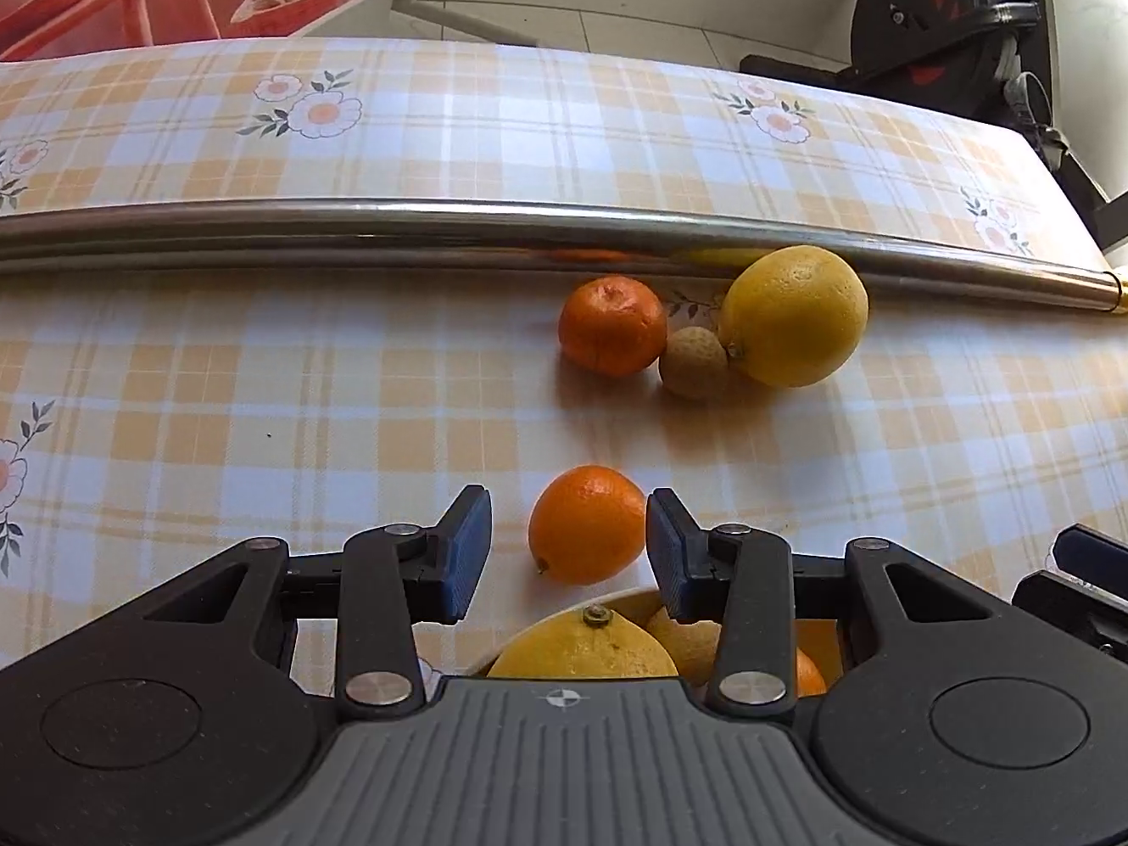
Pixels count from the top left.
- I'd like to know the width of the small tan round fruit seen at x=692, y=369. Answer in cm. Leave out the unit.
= 2.7
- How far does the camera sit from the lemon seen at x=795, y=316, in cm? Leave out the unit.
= 22.4
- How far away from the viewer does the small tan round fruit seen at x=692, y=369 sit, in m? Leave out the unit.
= 0.235
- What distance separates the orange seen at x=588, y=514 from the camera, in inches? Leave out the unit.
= 7.3
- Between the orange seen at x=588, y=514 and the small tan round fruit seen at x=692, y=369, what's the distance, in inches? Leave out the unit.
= 3.0
